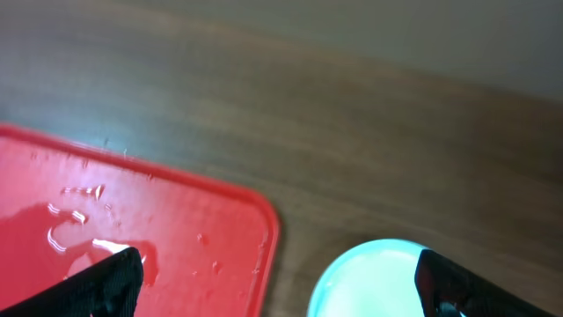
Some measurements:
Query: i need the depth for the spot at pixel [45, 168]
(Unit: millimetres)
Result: Roughly 351 mm.
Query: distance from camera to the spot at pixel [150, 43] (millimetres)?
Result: Roughly 434 mm.
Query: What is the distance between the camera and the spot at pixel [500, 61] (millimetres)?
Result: Roughly 390 mm.
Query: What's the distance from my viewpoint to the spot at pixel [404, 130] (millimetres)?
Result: Roughly 405 mm.
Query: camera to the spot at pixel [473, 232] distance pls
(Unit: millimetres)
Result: Roughly 358 mm.
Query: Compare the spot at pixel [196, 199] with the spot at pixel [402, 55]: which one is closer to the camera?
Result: The spot at pixel [196, 199].
